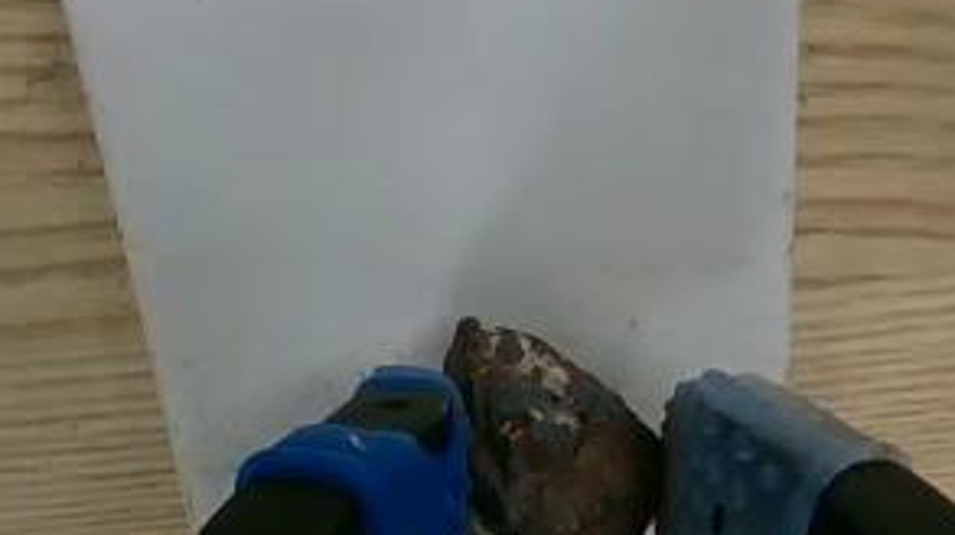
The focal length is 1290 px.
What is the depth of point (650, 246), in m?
0.116
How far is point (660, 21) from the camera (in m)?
0.106
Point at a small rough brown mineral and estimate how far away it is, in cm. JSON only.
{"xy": [562, 455], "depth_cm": 13.1}
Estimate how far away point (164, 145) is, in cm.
10.9
